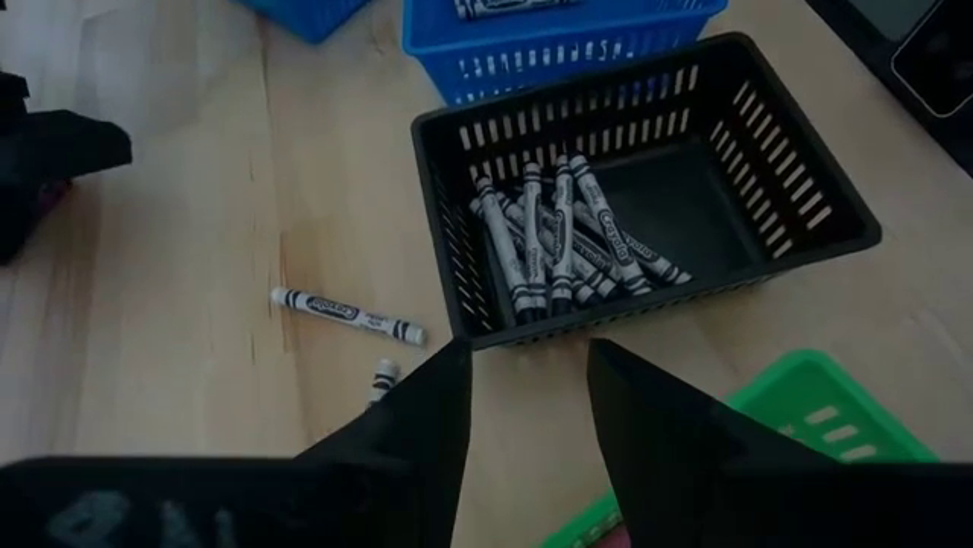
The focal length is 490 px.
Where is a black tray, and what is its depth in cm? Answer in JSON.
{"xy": [654, 181], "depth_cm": 25.1}
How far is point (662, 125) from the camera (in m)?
0.25
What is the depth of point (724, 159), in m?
0.24
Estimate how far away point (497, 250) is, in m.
0.23
